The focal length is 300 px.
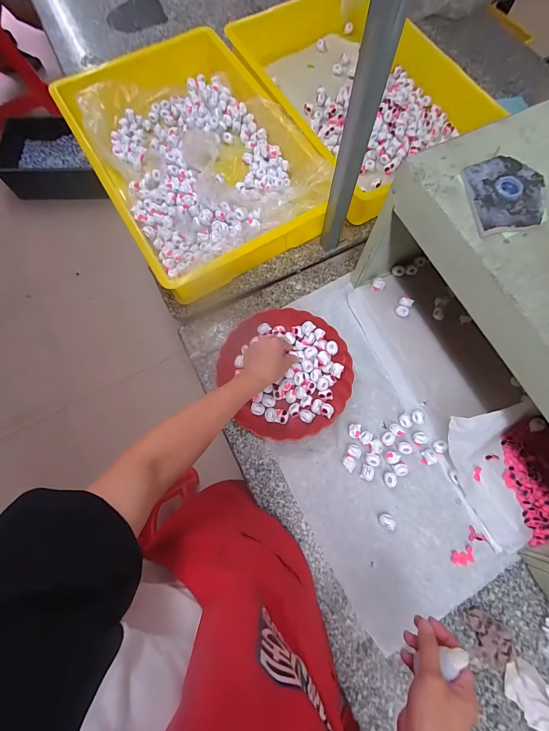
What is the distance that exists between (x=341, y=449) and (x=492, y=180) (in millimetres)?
446

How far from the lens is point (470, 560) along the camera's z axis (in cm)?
50.8

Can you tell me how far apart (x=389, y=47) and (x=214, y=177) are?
0.433 meters

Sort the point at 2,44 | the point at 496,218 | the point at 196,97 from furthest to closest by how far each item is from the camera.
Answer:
the point at 2,44, the point at 196,97, the point at 496,218

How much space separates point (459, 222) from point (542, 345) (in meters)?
0.165

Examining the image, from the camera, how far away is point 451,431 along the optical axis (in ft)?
1.636

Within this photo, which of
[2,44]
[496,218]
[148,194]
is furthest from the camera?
[2,44]

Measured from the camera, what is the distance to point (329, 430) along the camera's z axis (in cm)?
57.6

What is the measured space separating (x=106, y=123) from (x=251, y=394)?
0.762 meters

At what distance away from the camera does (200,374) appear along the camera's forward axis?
1.972 feet

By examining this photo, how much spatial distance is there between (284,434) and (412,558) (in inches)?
11.59

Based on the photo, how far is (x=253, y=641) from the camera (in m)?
0.214

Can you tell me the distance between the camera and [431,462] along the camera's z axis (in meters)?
0.545

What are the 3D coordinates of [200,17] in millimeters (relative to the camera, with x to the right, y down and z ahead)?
(-222, -1039, 905)

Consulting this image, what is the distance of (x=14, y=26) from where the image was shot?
1720 mm

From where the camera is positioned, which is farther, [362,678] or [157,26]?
[157,26]

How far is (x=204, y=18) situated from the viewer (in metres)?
0.907

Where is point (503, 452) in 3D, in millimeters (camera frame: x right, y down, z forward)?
(407, 156, 541)

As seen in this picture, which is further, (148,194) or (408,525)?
(148,194)

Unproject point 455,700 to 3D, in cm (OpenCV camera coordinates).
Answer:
(18.6, 34.5, 31.2)

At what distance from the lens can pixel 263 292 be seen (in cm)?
65.4

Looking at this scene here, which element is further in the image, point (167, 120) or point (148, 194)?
point (167, 120)

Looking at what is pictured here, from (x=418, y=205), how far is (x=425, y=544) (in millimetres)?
528
